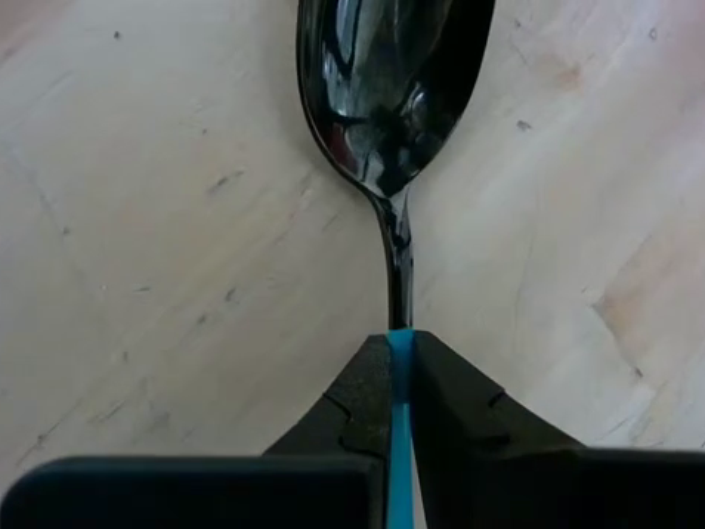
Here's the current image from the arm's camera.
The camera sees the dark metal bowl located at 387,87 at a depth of 9.0 centimeters.
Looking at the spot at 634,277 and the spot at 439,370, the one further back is the spot at 634,277.
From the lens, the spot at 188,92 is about 8.7 centimeters away.
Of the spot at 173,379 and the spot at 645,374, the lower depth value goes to the spot at 173,379.
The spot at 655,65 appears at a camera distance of 12.8 centimeters.
